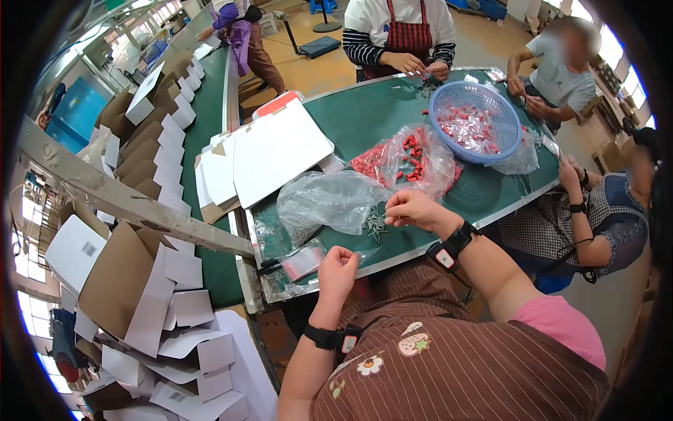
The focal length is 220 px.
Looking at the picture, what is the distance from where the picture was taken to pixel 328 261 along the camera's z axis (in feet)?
1.320

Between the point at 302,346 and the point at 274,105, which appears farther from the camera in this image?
the point at 274,105

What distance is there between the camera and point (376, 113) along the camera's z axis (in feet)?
2.008

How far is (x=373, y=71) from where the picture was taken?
2.540 ft

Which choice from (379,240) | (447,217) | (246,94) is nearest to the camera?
(447,217)

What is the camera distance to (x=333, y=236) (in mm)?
524

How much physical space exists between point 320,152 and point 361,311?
420 mm

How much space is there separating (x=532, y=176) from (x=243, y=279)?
37.52 inches

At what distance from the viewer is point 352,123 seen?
2.014 ft

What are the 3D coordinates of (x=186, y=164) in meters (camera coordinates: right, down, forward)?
(-0.586, -0.202, 0.668)

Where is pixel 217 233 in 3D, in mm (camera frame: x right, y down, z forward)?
(-256, 34, 409)

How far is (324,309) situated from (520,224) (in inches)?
33.96

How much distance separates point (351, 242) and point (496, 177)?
0.479 m

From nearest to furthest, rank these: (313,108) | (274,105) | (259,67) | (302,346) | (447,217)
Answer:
1. (302,346)
2. (447,217)
3. (313,108)
4. (274,105)
5. (259,67)

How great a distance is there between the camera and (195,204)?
59.9 centimetres

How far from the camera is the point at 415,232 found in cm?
50.2

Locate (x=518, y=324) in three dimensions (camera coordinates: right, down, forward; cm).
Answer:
(20.3, 12.1, 15.4)

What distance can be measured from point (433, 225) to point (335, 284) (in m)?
0.221

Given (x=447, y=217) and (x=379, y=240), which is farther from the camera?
(x=379, y=240)

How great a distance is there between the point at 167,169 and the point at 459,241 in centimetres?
87.0

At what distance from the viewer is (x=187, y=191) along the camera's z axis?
62.9 cm

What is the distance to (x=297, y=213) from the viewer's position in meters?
0.507

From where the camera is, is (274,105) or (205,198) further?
(274,105)
